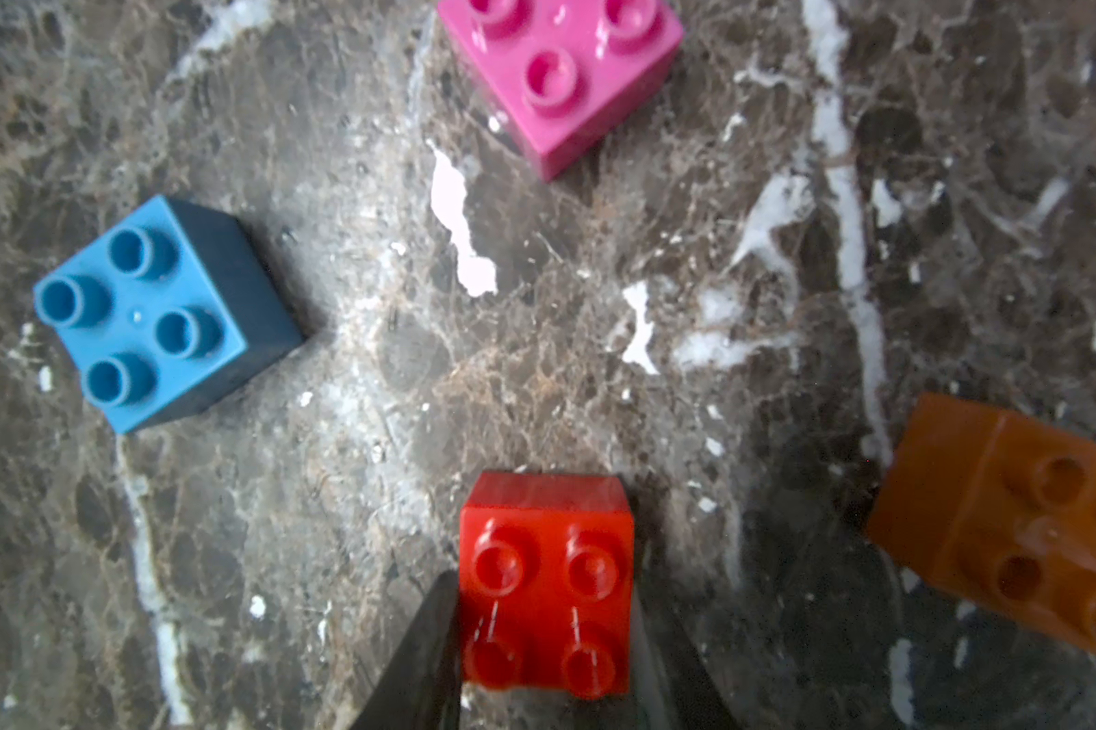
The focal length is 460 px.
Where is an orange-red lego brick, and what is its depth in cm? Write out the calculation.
Location: (1028, 520)
Edge pixels: (994, 611), (1066, 433)
Apparent size = √((1066 - 994)² + (611 - 433)²) = 192 px
Real size ≈ 3.1 cm
Distance from the camera = focal length · real size / apparent size = 460 · 3.1 / 192 = 7.4 cm
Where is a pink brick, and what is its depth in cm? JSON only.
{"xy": [567, 33], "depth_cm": 8.2}
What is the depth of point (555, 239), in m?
0.10
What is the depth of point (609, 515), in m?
0.08
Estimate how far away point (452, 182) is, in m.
0.10
